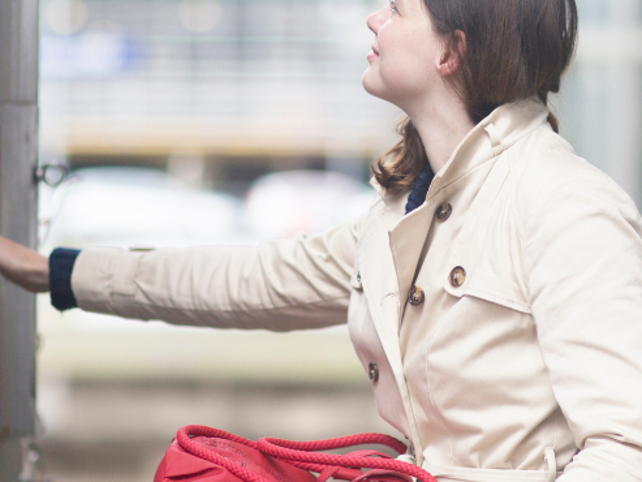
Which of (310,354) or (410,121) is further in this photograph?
(310,354)

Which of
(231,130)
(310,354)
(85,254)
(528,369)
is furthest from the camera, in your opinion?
(231,130)

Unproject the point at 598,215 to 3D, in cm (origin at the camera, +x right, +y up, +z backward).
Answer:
(34, 3, -203)

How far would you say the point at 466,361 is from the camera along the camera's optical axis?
209cm

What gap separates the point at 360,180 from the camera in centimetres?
3835

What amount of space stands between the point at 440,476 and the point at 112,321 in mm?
17614

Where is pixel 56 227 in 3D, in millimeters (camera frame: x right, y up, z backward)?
(-3822, 195, -24135)

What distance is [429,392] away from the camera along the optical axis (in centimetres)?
212

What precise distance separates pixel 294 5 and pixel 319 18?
2.07 ft

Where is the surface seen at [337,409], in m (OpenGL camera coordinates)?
(0.11, -1.10, -10.81)

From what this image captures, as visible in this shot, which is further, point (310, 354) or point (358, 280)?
point (310, 354)

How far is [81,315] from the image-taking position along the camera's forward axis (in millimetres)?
18649

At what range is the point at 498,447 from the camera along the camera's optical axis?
208 centimetres

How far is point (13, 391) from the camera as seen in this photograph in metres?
3.03

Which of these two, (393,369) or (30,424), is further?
(30,424)

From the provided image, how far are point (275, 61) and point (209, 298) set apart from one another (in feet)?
124

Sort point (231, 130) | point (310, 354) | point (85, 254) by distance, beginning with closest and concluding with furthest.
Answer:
point (85, 254) < point (310, 354) < point (231, 130)

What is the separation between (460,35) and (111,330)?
51.6 ft

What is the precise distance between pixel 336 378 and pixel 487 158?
30.6ft

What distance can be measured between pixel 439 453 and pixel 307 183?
116 ft

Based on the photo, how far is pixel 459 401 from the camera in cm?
211

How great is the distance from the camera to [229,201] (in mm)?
33938

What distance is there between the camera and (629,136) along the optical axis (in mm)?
16349
